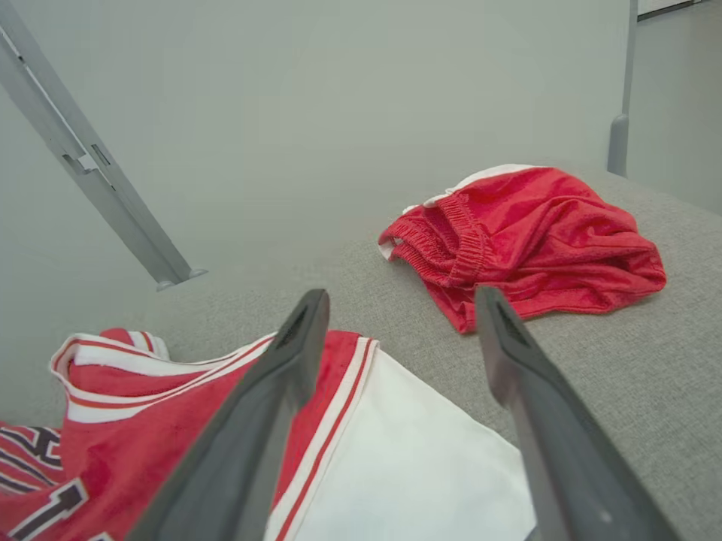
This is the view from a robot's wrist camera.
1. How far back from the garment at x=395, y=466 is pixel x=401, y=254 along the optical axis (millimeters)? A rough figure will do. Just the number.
103
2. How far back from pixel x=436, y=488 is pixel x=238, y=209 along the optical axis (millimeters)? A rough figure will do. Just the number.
530
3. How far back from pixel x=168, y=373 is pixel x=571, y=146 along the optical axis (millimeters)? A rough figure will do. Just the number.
507
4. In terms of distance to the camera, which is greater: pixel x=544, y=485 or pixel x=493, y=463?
pixel x=493, y=463
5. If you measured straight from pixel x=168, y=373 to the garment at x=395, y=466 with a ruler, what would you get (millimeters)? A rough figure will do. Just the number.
165
